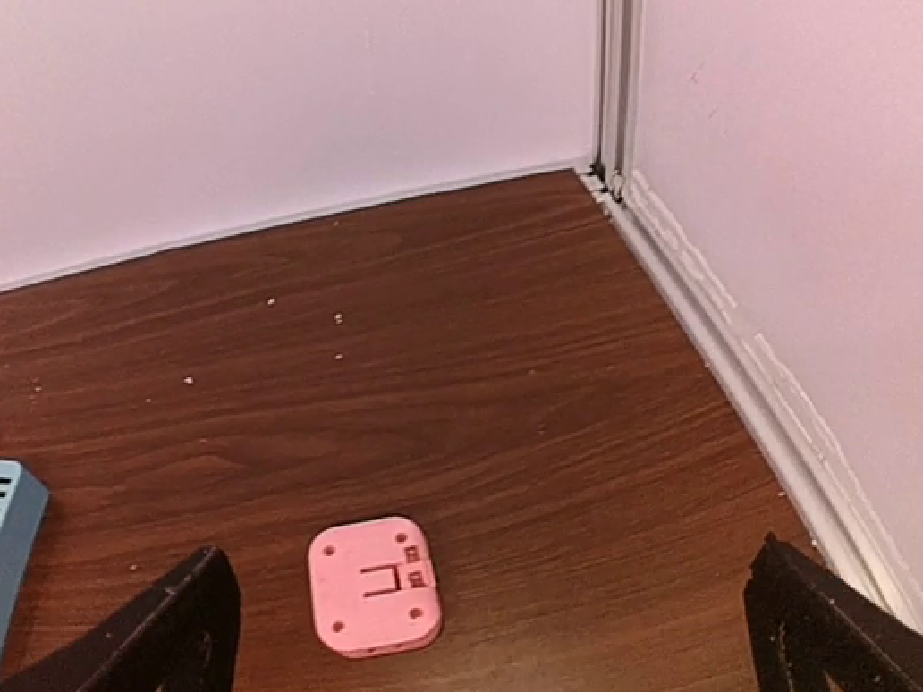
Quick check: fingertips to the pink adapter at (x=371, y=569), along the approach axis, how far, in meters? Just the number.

0.115

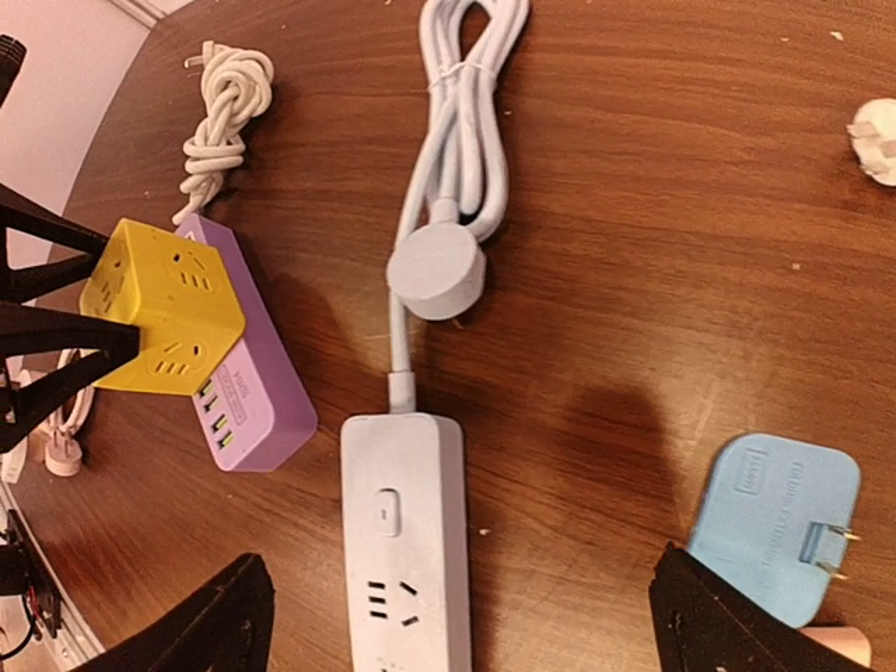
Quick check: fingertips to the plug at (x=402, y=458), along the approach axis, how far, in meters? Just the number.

0.075

